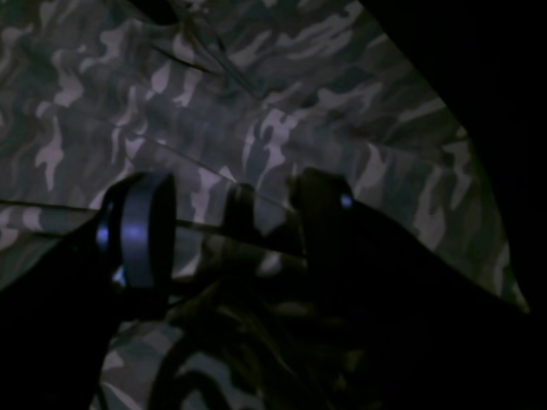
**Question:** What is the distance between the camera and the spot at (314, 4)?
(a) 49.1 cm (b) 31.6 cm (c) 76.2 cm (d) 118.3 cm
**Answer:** (b)

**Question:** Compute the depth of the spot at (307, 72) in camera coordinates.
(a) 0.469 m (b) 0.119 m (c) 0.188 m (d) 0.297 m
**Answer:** (d)

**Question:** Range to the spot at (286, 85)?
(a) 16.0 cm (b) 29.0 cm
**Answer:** (b)

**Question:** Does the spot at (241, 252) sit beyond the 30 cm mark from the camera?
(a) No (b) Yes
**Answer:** (a)

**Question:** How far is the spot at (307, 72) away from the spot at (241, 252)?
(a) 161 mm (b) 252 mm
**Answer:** (a)

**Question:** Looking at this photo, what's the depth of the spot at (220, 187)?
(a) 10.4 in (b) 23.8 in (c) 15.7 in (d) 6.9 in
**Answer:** (a)

